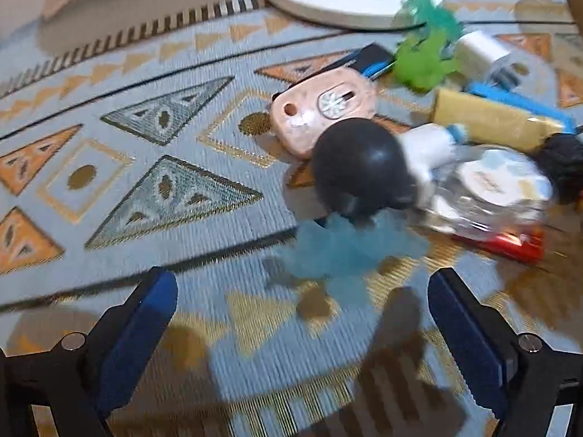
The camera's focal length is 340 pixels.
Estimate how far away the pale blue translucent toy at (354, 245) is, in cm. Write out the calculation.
Actual span ≈ 3.7 cm
Endpoints: (315, 279), (396, 211)
Span in pixels = sqrt((396 - 315)^2 + (279 - 211)^2) = 106 px
Distance = focal length * actual span / span in pixels = 340 * 3.7 / 106 = 11.9 cm
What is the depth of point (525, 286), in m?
0.12
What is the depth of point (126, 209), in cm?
14.6
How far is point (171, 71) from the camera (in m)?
0.20
